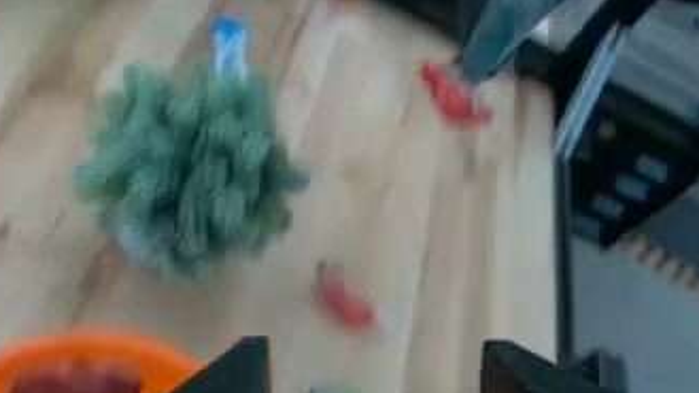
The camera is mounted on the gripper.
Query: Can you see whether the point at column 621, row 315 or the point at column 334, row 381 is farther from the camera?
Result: point at column 621, row 315
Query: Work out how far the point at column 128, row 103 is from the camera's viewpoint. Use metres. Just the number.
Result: 0.431
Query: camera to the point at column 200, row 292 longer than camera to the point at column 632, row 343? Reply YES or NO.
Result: NO
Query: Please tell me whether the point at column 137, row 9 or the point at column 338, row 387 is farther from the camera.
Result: point at column 137, row 9
